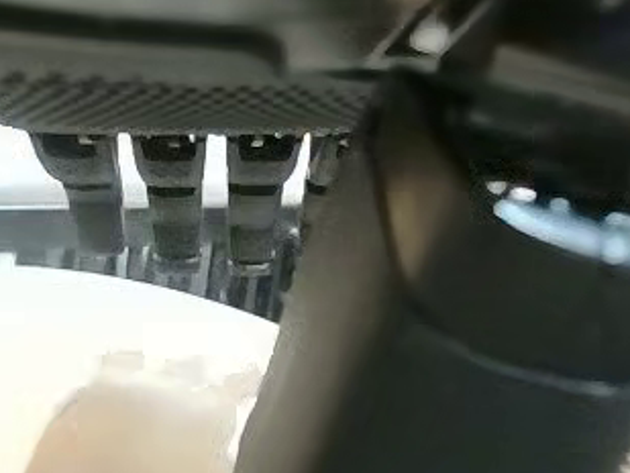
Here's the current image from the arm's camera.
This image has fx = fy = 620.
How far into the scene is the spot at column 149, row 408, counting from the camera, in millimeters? 193
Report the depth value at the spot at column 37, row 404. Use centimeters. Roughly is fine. 18
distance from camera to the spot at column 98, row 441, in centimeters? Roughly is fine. 17
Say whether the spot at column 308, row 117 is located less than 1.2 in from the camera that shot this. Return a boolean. false
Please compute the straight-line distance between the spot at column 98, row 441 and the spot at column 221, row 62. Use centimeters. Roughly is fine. 14
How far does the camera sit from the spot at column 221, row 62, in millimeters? 63
